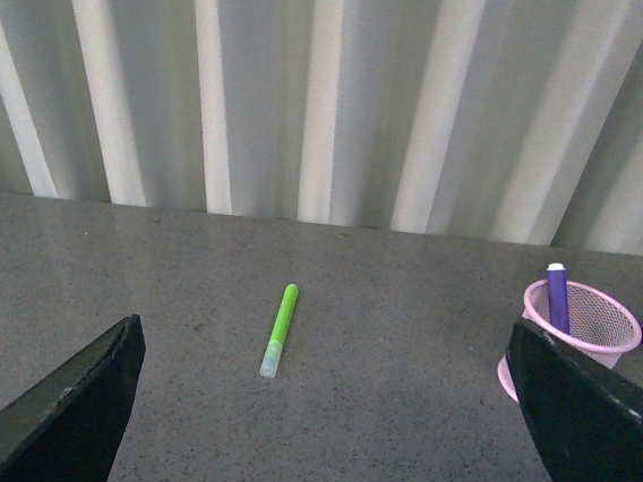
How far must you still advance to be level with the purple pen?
264 mm
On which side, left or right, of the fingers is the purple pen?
right
